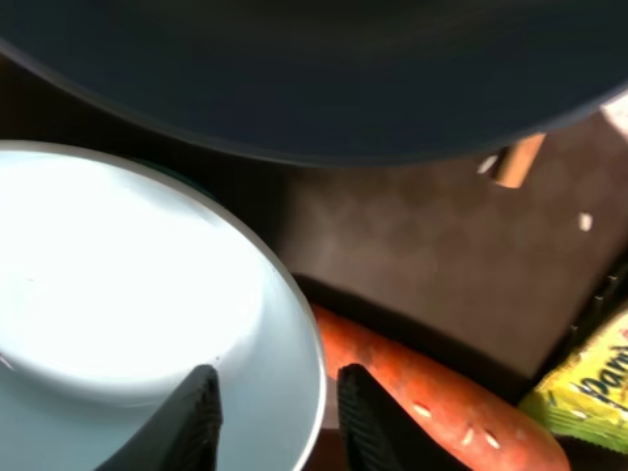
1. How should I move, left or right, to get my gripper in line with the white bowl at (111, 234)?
Pretty sure it's left.
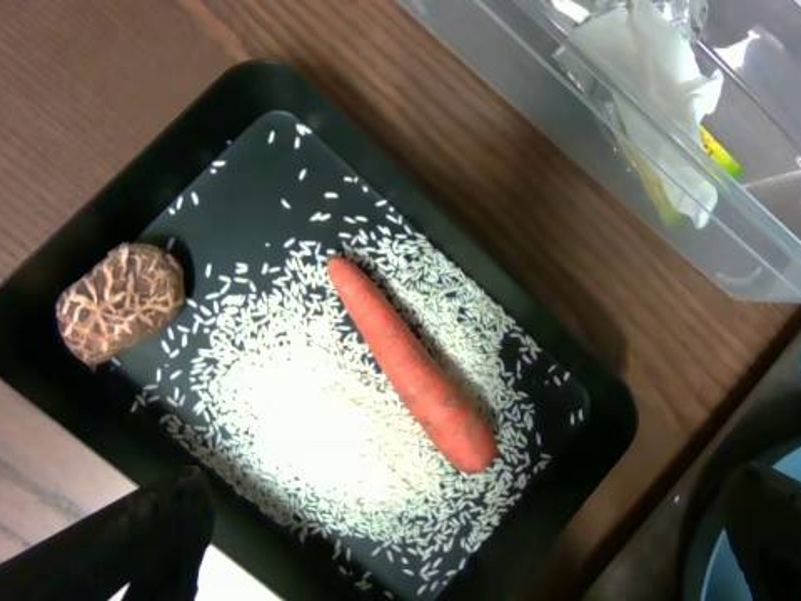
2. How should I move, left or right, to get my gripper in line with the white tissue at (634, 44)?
Pretty sure it's right.
